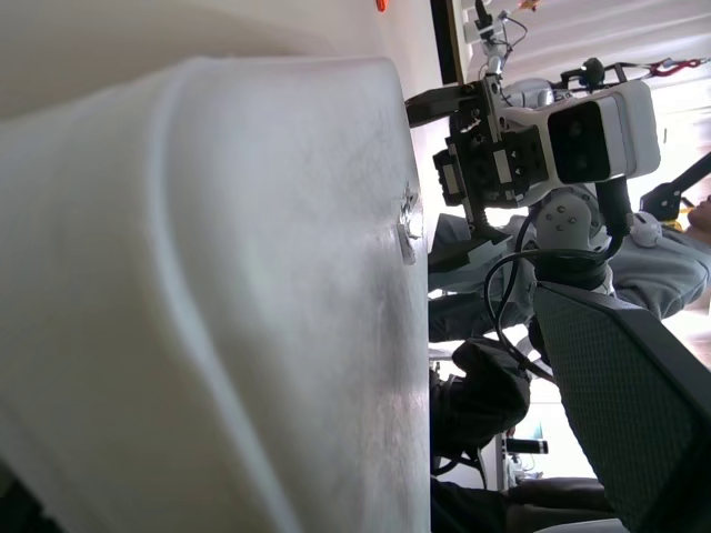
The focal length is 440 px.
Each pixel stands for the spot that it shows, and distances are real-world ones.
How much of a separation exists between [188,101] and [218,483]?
8.5cm

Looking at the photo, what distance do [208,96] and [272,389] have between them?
0.072 metres

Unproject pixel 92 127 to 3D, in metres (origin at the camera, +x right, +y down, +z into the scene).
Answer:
(-0.058, -0.031, 0.096)

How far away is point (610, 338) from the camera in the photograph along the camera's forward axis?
2.88 inches

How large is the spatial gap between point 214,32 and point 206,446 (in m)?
0.095

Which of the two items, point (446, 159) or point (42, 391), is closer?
point (42, 391)

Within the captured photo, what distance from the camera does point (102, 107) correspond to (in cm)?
9.3

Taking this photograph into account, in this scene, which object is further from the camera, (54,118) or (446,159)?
(446,159)

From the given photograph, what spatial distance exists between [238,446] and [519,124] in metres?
0.216

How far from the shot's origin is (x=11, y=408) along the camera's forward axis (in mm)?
84

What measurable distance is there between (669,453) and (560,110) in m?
0.203

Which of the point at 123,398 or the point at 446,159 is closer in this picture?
the point at 123,398

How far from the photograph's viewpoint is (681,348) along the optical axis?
6.7 cm

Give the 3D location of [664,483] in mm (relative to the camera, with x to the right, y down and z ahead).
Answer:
(45, 31, 63)

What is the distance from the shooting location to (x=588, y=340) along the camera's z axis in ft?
0.258

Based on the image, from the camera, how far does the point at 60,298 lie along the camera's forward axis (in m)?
0.092

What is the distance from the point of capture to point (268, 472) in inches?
3.89

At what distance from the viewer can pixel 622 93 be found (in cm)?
20.5

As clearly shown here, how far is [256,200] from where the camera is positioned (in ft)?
0.362

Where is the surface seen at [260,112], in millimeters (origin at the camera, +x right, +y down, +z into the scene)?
(-26, -42, 118)

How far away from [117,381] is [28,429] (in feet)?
0.068
